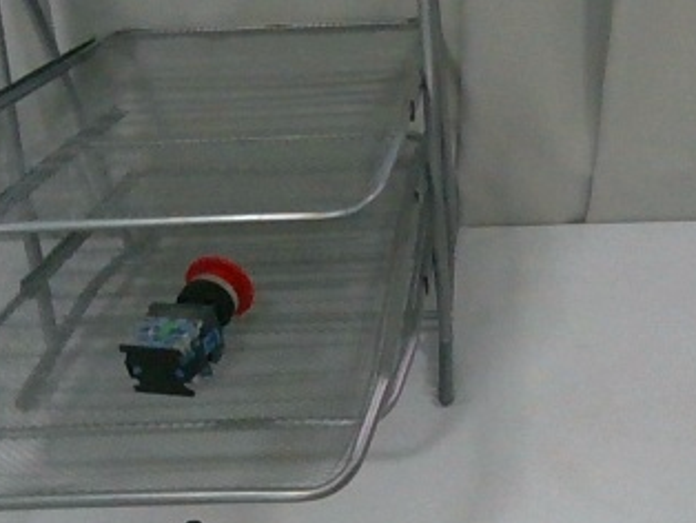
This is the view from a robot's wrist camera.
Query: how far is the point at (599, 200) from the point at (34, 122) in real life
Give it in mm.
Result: 443 millimetres
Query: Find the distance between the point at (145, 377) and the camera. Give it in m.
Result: 0.437 metres
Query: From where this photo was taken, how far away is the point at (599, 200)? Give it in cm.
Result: 74.8 centimetres
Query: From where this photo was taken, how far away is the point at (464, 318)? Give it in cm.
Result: 64.3 centimetres
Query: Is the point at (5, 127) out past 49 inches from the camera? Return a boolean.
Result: False
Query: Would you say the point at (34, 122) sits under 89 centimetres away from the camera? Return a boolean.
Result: True
